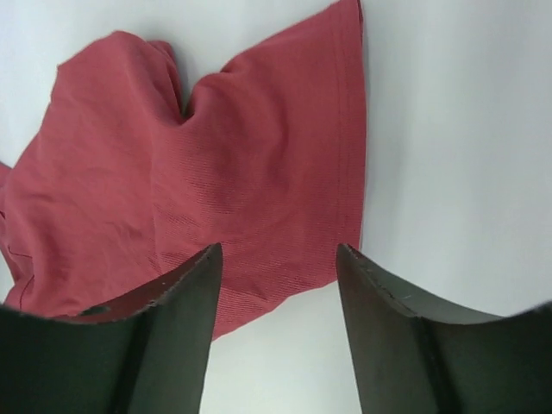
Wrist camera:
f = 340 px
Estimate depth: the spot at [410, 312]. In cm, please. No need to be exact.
Looks like 8 cm.
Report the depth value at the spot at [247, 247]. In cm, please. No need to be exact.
Somewhere near 24 cm.
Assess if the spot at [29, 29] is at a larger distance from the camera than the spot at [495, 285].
yes
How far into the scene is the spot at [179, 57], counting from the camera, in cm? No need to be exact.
27 cm, roughly.
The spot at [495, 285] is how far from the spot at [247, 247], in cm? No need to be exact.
I get 16 cm.
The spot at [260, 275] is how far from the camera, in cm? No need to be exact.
About 24 cm from the camera.
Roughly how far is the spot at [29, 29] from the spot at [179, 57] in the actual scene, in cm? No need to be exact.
19 cm
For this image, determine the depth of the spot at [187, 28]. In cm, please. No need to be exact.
Depth: 26 cm.
